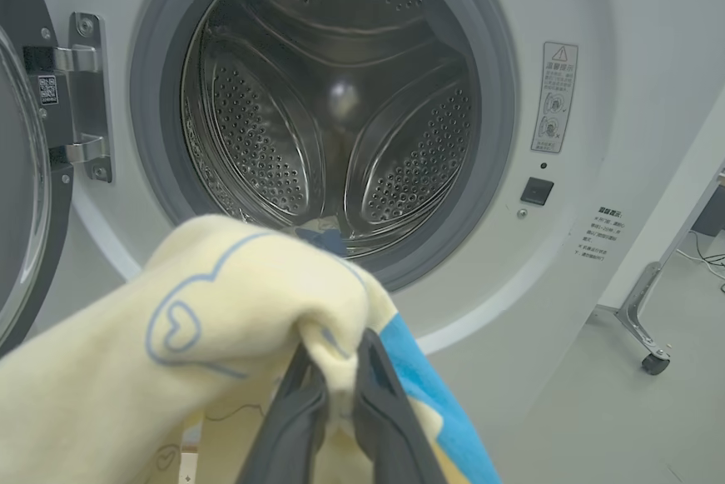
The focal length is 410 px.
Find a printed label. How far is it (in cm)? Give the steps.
Pixel: (558, 53)
Edges: (548, 151), (562, 43)
Size in the image = sqrt((562 - 548)**2 + (151 - 43)**2) = 109 px
True size ~ 8.1 cm
Distance from the camera = focal length * true size / size in the image = 410 * 8.1 / 109 = 30.5 cm
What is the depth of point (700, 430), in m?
0.860
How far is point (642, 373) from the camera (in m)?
1.016
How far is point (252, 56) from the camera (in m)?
0.422
